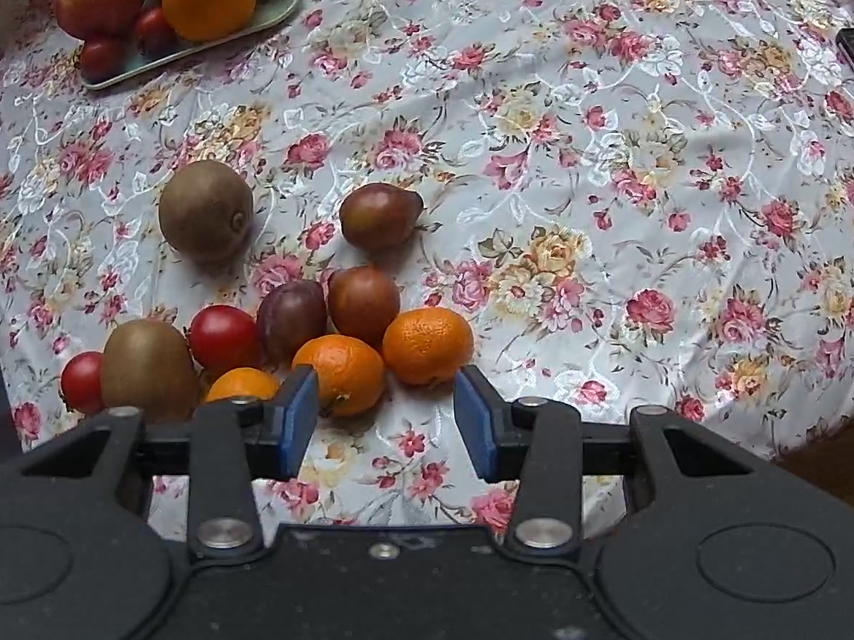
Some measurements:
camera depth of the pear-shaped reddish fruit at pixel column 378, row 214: 26 cm
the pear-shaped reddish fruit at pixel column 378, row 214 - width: 4 cm
